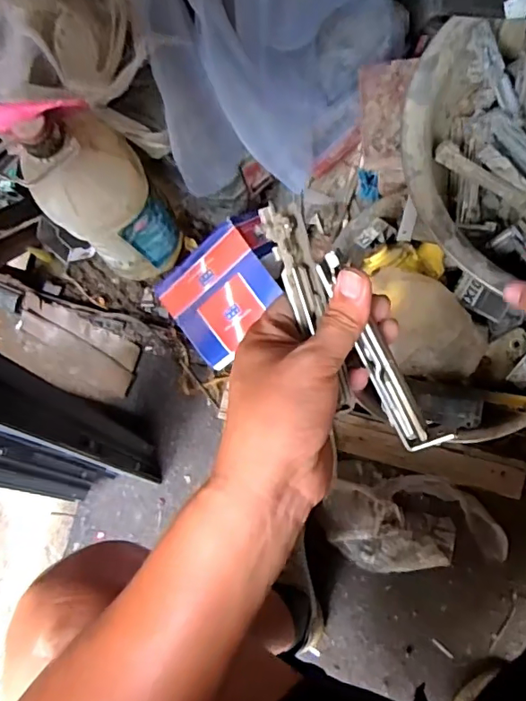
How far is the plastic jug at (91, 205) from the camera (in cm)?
73.7
